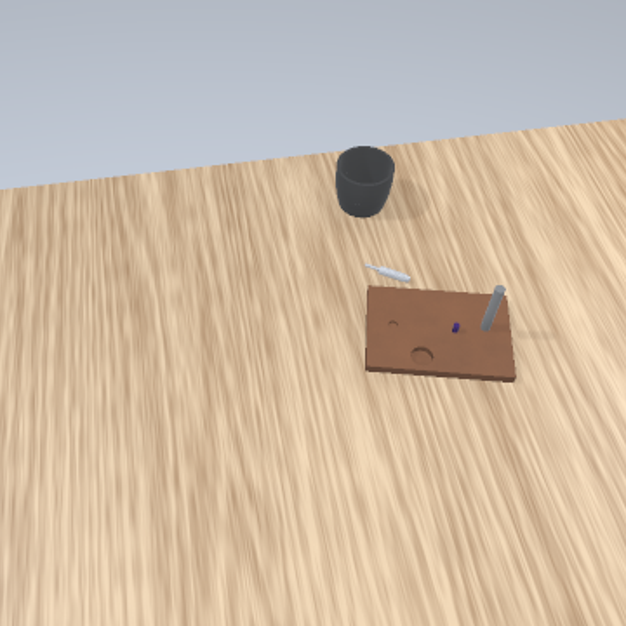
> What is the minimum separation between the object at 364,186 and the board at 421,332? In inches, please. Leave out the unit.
4
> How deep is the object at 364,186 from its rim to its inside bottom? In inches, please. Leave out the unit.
2
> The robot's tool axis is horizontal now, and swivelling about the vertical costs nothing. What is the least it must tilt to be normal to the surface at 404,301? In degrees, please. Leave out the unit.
90
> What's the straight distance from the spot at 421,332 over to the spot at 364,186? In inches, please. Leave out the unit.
7
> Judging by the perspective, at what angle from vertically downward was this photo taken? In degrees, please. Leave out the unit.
37
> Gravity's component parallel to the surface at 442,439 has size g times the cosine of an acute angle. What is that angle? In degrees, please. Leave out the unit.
90
